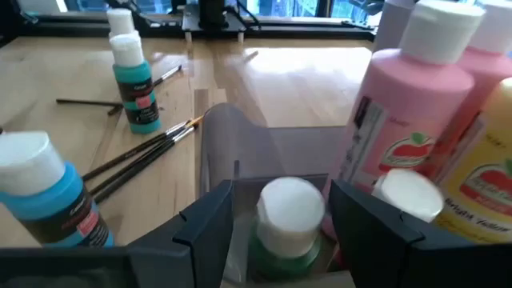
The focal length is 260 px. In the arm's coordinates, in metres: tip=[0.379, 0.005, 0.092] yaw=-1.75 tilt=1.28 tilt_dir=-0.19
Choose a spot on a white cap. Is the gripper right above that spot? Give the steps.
White cap: pixel (286, 226)
Spot straight below the gripper: (284, 200)
Offset right in the image ≈ -0.001 m
Offset up in the image ≈ -0.013 m
Image right, in the arm's axes = (cos(yaw), sin(yaw)) = (cos(-1.75), sin(-1.75)) = (-0.178, -0.984)
Image up, in the arm's axes = (-sin(yaw), cos(yaw)) = (0.984, -0.178)
Move = offset right × image right + offset up × image up = -0.001 × (-0.178, -0.984) + (-0.013) × (0.984, -0.178) = (-0.013, 0.003) m
New position = tip + move = (0.379, 0.005) + (-0.013, 0.003) = (0.366, 0.008) m
Length of the move = √((-0.013)² + 0.003²) = 0.013 m
Lined up (within 0.02 m)? 0.013 < 0.02, so yes
